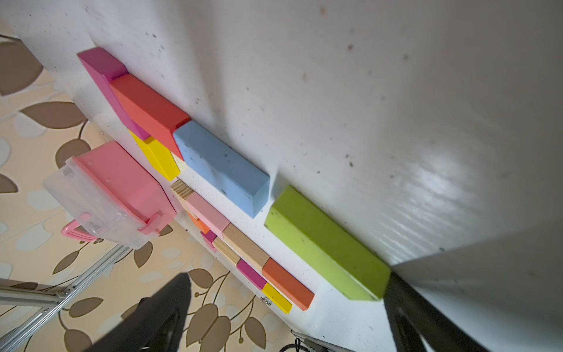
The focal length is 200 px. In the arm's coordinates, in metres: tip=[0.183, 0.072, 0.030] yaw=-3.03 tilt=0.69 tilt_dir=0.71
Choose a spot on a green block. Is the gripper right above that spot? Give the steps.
Green block: pixel (325, 243)
Where the gripper would land: (302, 259)
Offset right in the picture ~ 0.008 m
Offset up in the picture ~ 0.021 m
Picture right, in the arm's axes = (cos(yaw), sin(yaw)) = (cos(-3.03), sin(-3.03)) = (-0.994, -0.111)
Picture up, in the arm's axes = (-sin(yaw), cos(yaw)) = (0.111, -0.994)
Move = offset right * picture right + offset up * picture up = 0.008 * (-0.994, -0.111) + 0.021 * (0.111, -0.994) = (-0.006, -0.022) m
New position = tip + move = (0.183, 0.072) + (-0.006, -0.022) = (0.177, 0.050) m
Length of the move = sqrt((-0.006)**2 + (-0.022)**2) = 0.023 m
Lined up (within 0.02 m)? 0.023 >= 0.02, so no
